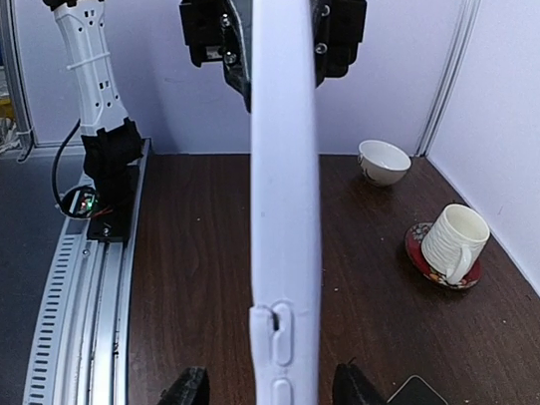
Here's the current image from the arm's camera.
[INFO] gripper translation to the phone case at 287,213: 0.1 inches to the right; 2.5 inches up; 0.5 inches back
